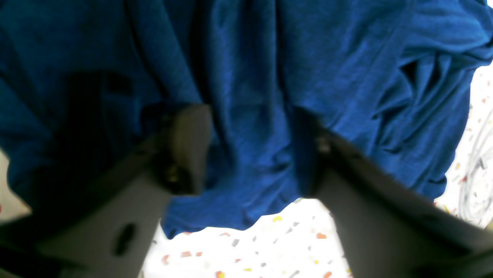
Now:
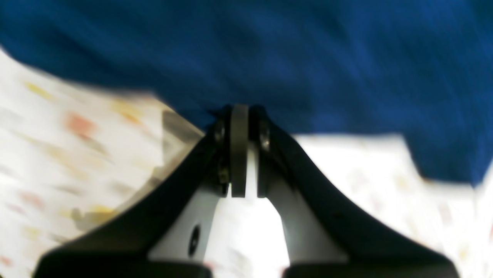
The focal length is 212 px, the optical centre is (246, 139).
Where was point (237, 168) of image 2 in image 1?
moved
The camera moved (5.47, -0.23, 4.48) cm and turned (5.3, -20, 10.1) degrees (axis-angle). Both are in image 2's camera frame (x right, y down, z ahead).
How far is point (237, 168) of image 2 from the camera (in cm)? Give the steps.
Same point in image 1: it moved, so can't triangulate
Depth ≈ 9.4 cm
